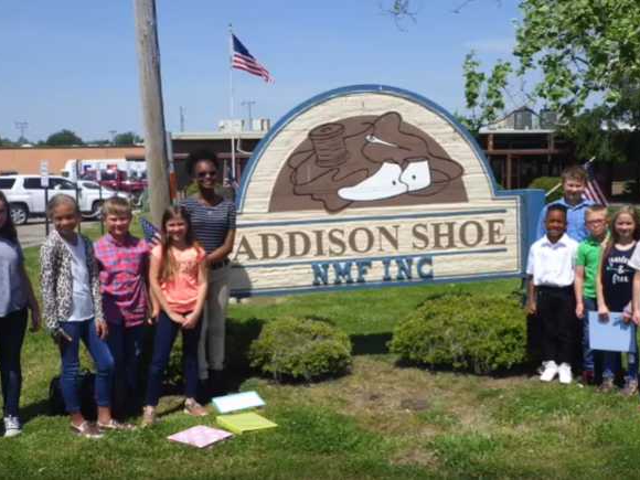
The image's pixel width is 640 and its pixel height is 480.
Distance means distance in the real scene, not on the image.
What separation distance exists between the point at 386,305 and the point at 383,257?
3310 mm

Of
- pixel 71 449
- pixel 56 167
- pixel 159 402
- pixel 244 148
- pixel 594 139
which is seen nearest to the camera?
pixel 71 449

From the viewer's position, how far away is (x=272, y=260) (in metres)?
6.62

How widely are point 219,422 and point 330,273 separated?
1846mm

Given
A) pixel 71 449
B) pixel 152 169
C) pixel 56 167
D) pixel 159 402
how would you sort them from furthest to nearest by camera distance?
pixel 56 167 > pixel 152 169 > pixel 159 402 > pixel 71 449

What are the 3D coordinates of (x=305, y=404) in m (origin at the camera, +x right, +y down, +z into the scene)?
(-0.11, 1.22, 5.85)

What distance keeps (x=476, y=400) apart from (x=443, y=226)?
5.51 ft

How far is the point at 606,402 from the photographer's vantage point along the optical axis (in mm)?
5575

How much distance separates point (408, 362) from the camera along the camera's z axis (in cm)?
691

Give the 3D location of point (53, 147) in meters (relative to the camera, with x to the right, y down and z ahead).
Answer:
(-23.09, -8.04, 69.21)

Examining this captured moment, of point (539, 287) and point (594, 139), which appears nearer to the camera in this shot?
point (539, 287)

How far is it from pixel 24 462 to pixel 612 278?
163 inches

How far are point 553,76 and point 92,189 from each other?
25.3 meters

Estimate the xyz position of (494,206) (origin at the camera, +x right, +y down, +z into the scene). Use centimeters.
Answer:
(157, -30, 699)

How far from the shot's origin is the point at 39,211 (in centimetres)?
2852

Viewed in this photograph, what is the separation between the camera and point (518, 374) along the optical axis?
6495 millimetres

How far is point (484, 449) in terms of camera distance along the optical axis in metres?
4.79

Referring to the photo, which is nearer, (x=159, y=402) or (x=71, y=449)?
(x=71, y=449)

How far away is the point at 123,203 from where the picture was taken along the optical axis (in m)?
5.28

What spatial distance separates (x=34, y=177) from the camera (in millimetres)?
28622

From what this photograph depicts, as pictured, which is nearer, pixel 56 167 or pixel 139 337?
pixel 139 337

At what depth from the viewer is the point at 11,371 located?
5.23 meters

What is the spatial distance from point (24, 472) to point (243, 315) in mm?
4709
